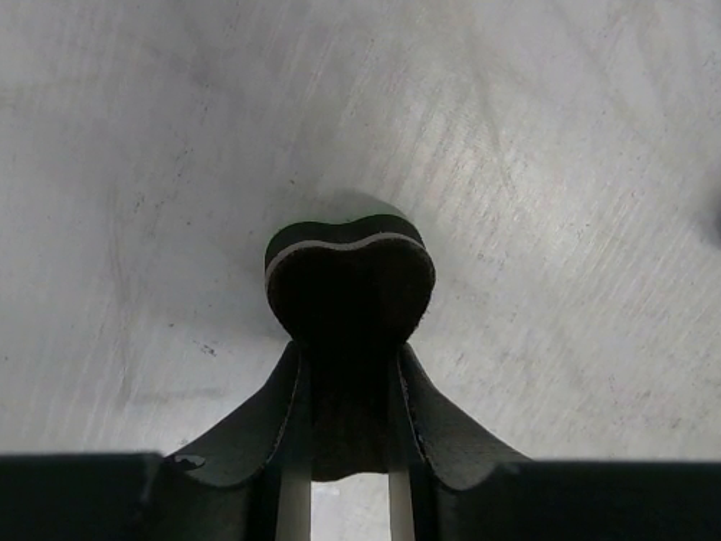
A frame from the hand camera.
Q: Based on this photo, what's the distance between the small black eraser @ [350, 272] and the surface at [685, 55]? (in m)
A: Roughly 0.098 m
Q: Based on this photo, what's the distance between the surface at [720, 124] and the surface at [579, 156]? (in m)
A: Roughly 0.038 m
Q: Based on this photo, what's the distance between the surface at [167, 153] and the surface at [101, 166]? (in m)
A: Roughly 0.016 m
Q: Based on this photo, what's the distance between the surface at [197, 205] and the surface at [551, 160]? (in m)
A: Roughly 0.090 m
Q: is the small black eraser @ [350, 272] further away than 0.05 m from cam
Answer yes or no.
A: Yes
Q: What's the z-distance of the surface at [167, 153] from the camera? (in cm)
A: Roughly 13.4 cm
